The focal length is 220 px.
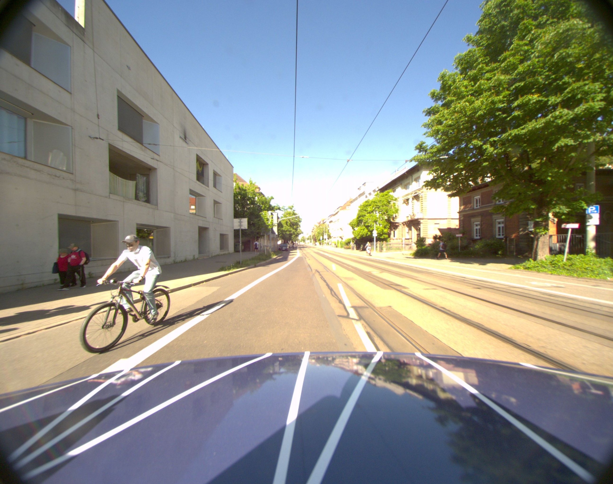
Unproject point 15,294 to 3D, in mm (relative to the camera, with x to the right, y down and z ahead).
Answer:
(-9537, 1625, 7033)

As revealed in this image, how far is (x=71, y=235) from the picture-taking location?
903cm

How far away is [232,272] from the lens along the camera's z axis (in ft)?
41.5

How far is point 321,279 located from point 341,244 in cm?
5306

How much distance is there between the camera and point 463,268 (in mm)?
13684

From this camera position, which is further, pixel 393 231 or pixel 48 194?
pixel 393 231

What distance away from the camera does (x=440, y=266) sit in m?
14.4

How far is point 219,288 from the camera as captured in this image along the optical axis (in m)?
8.80

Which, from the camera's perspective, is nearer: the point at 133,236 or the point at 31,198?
the point at 31,198

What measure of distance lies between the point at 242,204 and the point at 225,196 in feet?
26.5

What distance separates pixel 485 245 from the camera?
1879 cm

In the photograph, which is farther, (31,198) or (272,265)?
(272,265)

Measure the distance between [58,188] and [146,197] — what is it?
19.1 feet

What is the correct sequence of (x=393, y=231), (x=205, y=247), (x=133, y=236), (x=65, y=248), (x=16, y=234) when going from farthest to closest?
(x=393, y=231), (x=205, y=247), (x=133, y=236), (x=65, y=248), (x=16, y=234)

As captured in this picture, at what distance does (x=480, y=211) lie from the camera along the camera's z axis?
22.8m

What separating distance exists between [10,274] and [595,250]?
109ft

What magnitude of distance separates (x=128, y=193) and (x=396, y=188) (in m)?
39.2

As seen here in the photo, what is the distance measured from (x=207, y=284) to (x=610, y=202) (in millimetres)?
32236

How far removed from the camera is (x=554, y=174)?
943cm

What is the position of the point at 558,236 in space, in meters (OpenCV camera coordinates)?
(21.33, -0.67, 18.29)

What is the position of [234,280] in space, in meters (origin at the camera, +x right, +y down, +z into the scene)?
(-3.57, 1.75, 10.55)

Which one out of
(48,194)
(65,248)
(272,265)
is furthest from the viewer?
(272,265)

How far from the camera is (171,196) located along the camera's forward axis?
15.6 m
